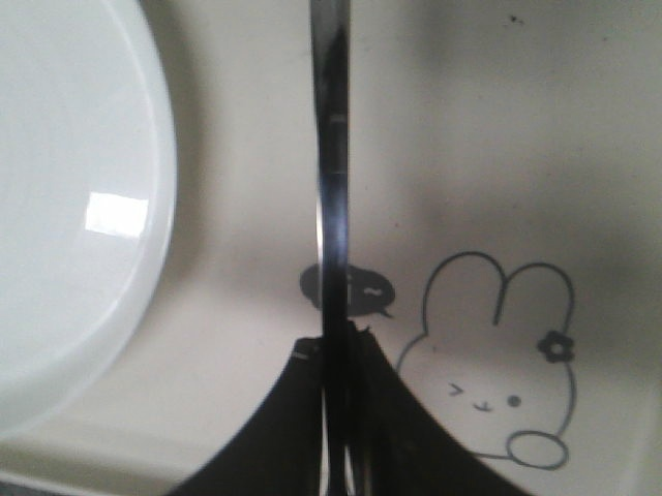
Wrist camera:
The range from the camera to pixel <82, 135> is 6.4 inches.
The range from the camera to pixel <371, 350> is 4.1 inches.
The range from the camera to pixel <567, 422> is 6.9 inches.
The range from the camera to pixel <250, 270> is 6.7 inches.
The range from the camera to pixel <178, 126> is 6.5 inches.
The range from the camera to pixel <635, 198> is 6.3 inches.
